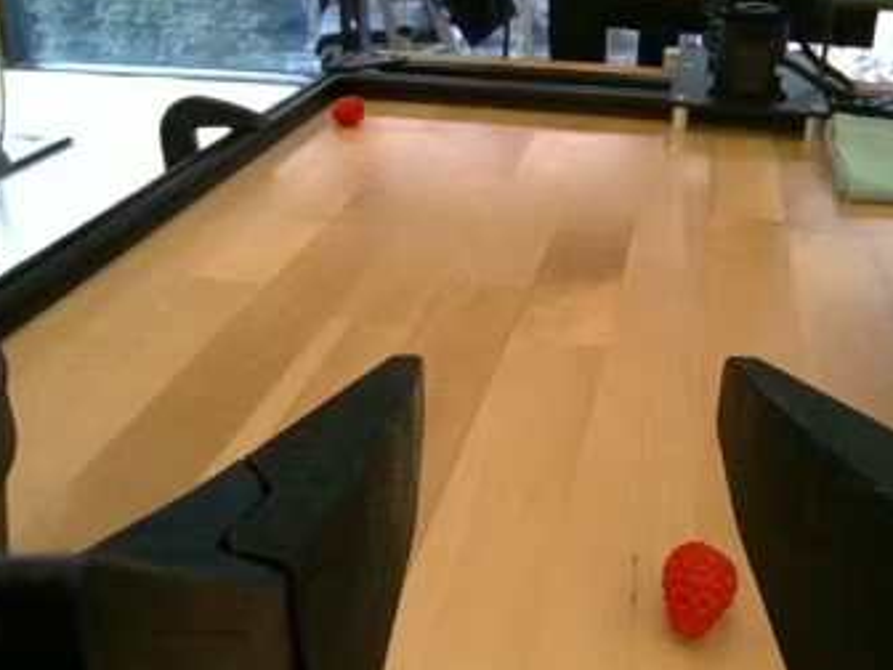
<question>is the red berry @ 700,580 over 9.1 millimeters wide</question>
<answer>yep</answer>
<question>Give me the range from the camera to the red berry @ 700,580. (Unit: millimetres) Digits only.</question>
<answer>282</answer>
